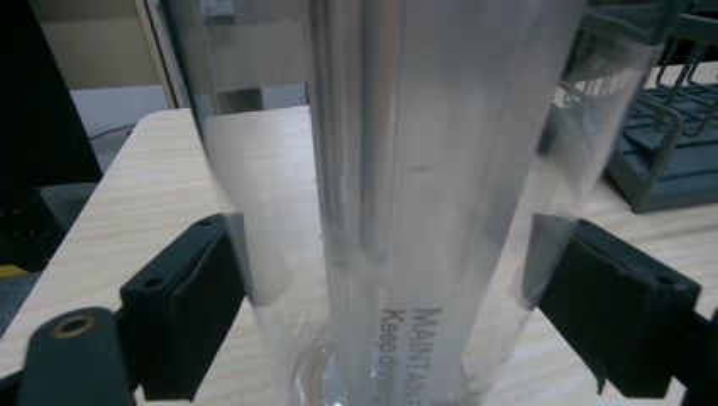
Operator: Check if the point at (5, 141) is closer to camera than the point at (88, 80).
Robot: Yes
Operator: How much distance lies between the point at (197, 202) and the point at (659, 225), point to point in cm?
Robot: It's about 28.1 centimeters.
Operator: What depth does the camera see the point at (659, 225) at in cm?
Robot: 21.4 centimeters.
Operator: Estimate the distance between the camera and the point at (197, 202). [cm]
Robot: Roughly 23.4 centimeters from the viewpoint.
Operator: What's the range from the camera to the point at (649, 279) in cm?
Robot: Close to 6.5 centimeters.
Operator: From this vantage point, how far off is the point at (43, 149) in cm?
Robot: 104.8 centimeters, roughly.
